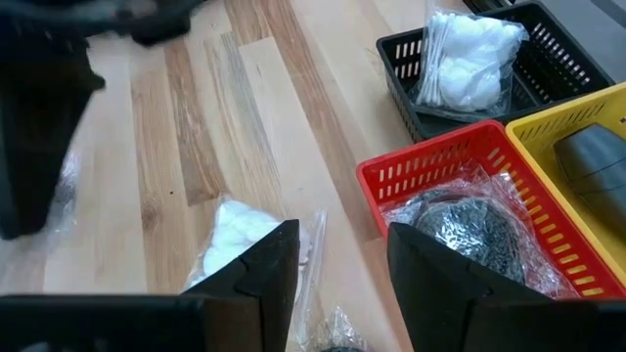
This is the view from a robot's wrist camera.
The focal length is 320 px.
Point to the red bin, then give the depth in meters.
(460, 211), 0.23 m
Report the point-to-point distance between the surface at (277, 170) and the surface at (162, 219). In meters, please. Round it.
0.11
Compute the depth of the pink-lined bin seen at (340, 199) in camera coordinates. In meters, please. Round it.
Not in frame.
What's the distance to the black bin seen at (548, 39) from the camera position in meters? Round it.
0.28
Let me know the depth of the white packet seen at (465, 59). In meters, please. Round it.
0.27
